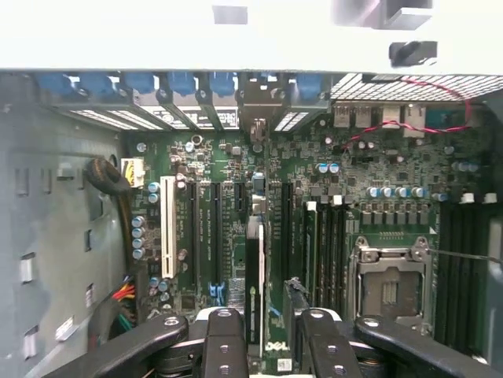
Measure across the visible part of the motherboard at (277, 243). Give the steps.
True size ≈ 27.5 cm
Opposite edges: (137, 263), (440, 220)
Size in the image = √((440 - 137)² + (263 - 220)²) = 306 px
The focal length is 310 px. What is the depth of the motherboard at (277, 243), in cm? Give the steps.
Distance = focal length · true size / size in the image = 310 · 27.5 / 306 = 27.9 cm
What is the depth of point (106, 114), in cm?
18.3
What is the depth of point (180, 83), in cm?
14.6
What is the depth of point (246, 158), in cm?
27.0
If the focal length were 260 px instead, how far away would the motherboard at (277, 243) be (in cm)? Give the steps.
Distance = focal length · true size / size in the image = 260 · 27.5 / 306 = 23.4 cm
